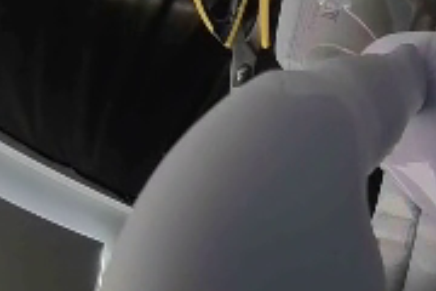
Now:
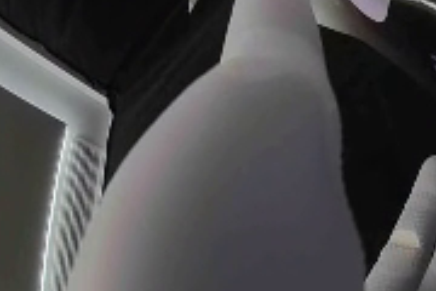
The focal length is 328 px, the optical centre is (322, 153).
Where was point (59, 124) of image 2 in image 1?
[96, 245]
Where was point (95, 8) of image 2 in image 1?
[120, 126]
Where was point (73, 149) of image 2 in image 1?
[113, 266]
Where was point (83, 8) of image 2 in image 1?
[108, 127]
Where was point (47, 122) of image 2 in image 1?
[84, 244]
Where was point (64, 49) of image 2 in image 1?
[94, 169]
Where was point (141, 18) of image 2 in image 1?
[166, 128]
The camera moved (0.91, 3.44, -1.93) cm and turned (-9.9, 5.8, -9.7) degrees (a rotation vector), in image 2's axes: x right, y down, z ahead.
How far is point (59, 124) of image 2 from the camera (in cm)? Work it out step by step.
Same point in image 1: (96, 245)
Lens distortion: too large to triangulate
Estimated depth ~ 122.0 cm
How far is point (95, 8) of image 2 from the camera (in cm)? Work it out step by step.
Same point in image 1: (120, 126)
Lens distortion: too large to triangulate
Estimated depth ~ 114.8 cm
